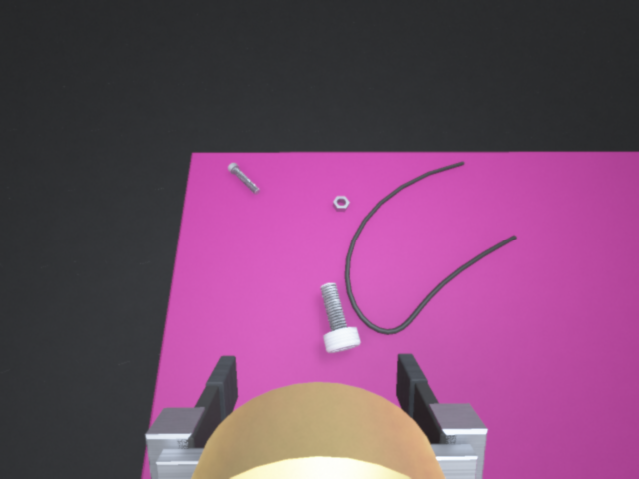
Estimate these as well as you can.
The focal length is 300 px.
How distant is the bolt at (337, 322) from the nut at (340, 200)? Answer: Best guess: 0.15 meters.
In this image, which is closer: the bolt at (337, 322) or the nut at (340, 200)? Answer: The bolt sits closer.
Please tell me the depth of the surface at (28, 72) as seen from the camera. Answer: The depth is 1.40 meters.
Need depth of the surface at (513, 87) from the camera. Answer: 1.65 meters or so.
Please estimate how far the surface at (603, 355) lies from the surface at (241, 385). Answer: Close to 0.34 meters.
What's the depth to the surface at (420, 103)? Answer: 1.52 meters or so.
